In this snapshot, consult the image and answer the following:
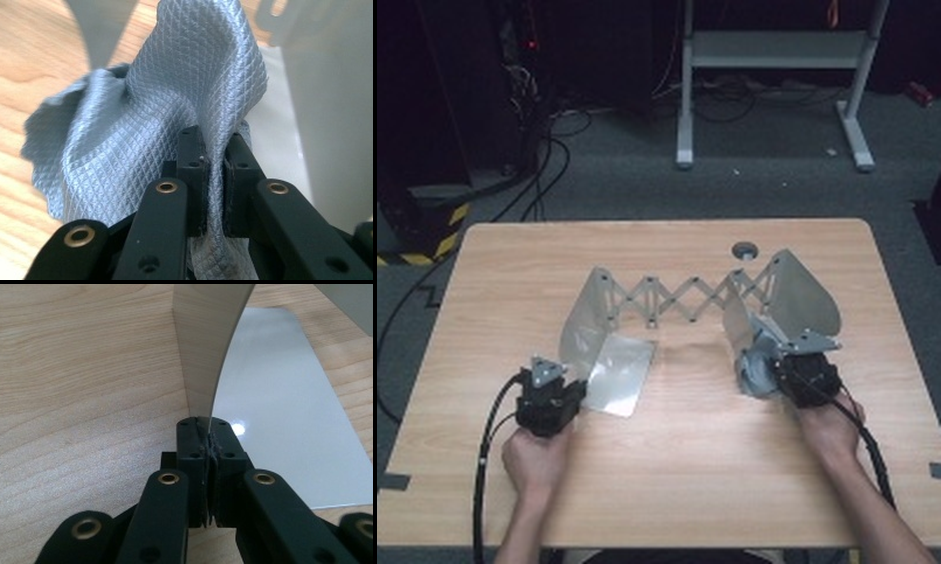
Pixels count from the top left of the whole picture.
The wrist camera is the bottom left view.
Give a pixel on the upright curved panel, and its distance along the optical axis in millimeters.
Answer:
[207, 348], 87 millimeters

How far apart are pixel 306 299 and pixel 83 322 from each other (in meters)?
0.17

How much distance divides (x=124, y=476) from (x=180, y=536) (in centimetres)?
5.9

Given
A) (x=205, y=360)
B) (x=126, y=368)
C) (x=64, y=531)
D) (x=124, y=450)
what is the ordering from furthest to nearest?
(x=126, y=368) → (x=124, y=450) → (x=205, y=360) → (x=64, y=531)

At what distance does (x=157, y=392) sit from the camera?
0.13 meters

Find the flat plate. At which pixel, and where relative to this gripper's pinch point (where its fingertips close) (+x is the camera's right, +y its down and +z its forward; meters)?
[290, 411], offset (0.050, -0.014, 0.022)

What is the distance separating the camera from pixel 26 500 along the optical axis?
93 millimetres

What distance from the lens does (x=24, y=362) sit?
0.13 m

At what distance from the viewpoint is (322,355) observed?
164 mm

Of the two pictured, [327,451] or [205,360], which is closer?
[205,360]

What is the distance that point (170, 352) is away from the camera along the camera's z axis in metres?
0.15

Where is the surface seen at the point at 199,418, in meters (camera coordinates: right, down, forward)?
(0.005, -0.002, 0.096)

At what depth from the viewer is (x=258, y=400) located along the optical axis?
0.14 metres

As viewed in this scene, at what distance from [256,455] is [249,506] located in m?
0.05

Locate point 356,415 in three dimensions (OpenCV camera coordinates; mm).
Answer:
(93, -5, 141)

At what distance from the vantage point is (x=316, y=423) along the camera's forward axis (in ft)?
0.44

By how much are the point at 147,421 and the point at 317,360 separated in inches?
4.55

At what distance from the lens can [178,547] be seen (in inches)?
1.92

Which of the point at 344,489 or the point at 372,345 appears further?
the point at 372,345
